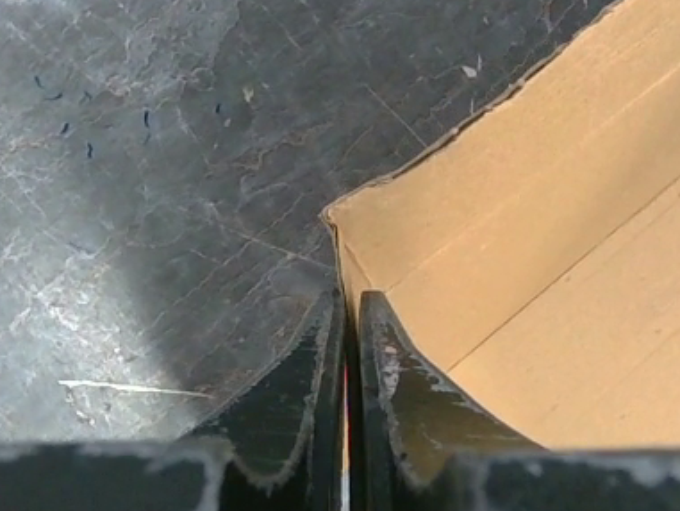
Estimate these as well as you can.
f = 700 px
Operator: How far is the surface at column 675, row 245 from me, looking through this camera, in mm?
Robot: 386 millimeters.
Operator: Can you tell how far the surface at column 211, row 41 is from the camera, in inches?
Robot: 12.1 inches.
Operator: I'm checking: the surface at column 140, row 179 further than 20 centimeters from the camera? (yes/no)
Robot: Yes.
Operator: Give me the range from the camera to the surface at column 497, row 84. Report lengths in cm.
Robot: 34.5 centimeters.
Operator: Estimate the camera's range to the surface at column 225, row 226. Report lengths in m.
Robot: 0.323 meters.
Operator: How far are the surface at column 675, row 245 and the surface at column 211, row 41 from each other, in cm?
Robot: 27.4 centimeters.
